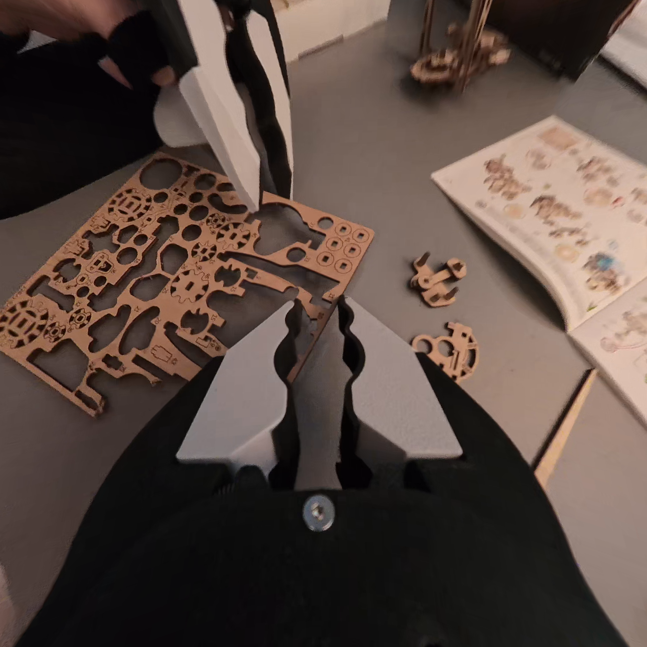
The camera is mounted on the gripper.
Depth comparison between pixel (x=460, y=105) and pixel (x=14, y=27): which is farther?
Pixel (x=460, y=105)
I'm wondering how far the small pegged subassembly at (x=437, y=278) is from pixel (x=460, y=105). Use cm.
Around 18.2cm
Check: the small pegged subassembly at (x=437, y=278) nearer than 50cm to camera?
Yes
what is distance of pixel (x=403, y=460) to the camera
Use cm.
Around 6.3cm
